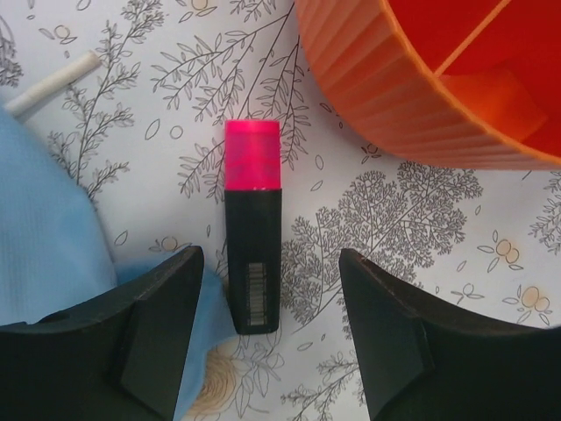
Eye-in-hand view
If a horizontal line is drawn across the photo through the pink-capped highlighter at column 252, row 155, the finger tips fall below it.
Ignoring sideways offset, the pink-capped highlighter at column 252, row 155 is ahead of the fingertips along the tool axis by 3.9 cm.
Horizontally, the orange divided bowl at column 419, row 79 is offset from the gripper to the right.
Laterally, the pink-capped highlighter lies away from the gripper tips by 0.9 cm to the left.
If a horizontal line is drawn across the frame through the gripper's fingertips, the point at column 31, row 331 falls below it.
